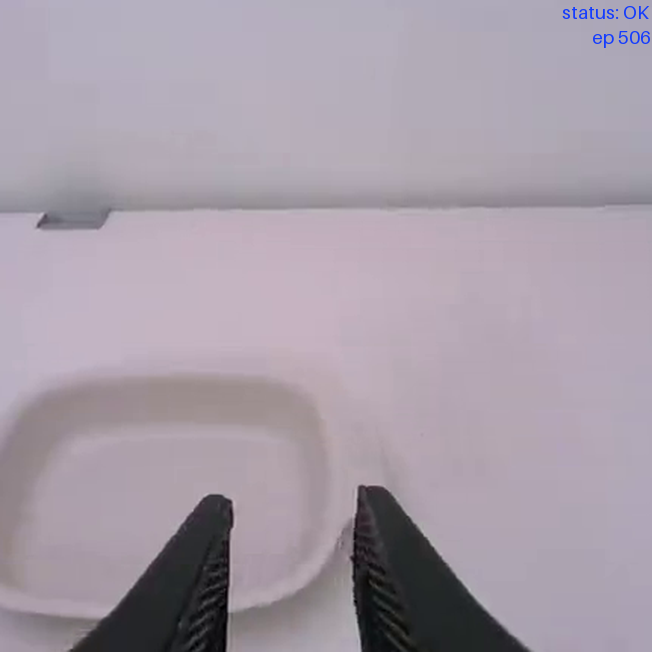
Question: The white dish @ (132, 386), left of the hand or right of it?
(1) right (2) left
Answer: 2

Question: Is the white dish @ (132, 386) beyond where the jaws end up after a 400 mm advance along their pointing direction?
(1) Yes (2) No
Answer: 2

